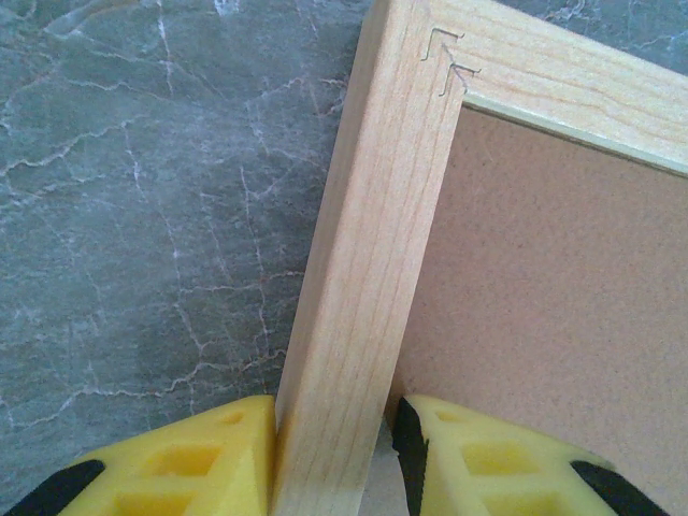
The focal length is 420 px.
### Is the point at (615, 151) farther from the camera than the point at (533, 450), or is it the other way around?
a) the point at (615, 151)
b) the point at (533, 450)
a) the point at (615, 151)

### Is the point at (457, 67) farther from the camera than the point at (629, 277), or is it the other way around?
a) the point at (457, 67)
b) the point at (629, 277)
b) the point at (629, 277)

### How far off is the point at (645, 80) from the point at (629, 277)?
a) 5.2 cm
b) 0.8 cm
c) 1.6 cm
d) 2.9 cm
a) 5.2 cm

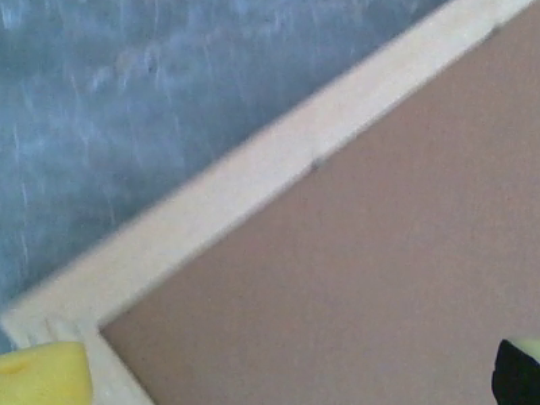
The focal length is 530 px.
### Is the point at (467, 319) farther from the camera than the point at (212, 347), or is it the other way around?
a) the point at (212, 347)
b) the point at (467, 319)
b) the point at (467, 319)

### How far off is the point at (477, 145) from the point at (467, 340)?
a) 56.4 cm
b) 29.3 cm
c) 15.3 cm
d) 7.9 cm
d) 7.9 cm

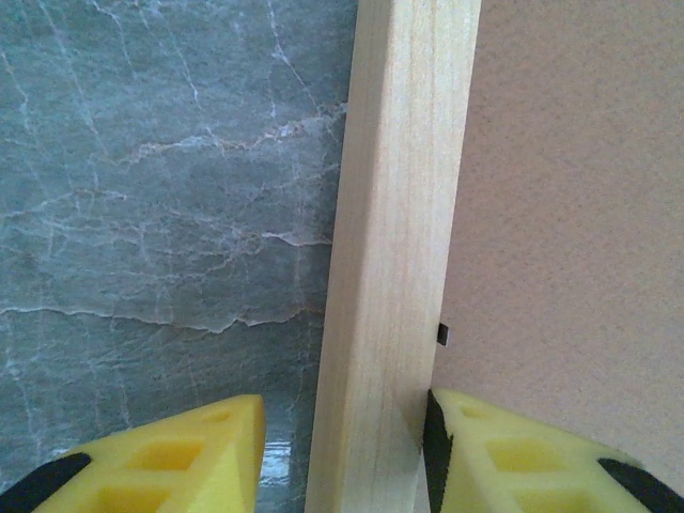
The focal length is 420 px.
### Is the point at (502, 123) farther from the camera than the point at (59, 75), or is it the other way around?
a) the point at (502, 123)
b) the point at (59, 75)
a) the point at (502, 123)

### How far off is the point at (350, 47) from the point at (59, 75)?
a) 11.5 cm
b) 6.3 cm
b) 6.3 cm

